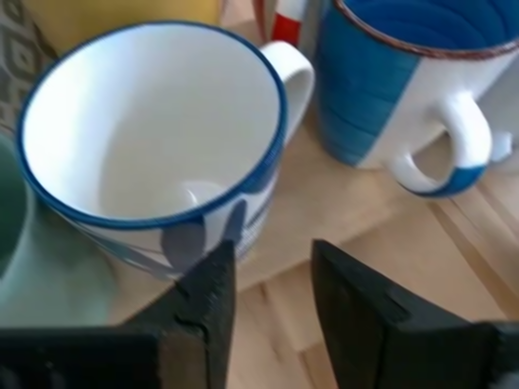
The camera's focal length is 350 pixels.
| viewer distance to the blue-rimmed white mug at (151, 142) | 0.151 metres. |
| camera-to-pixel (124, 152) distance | 0.145 metres. |
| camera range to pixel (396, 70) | 0.140 metres. |
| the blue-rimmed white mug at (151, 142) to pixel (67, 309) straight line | 0.075 metres. |
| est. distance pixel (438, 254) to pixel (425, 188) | 0.100 metres. |
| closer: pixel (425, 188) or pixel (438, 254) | Pixel (425, 188). |
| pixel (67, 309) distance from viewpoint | 0.130 metres. |
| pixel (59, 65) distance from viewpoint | 0.116 metres. |
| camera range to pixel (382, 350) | 0.064 metres. |
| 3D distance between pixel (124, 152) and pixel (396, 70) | 0.114 metres. |
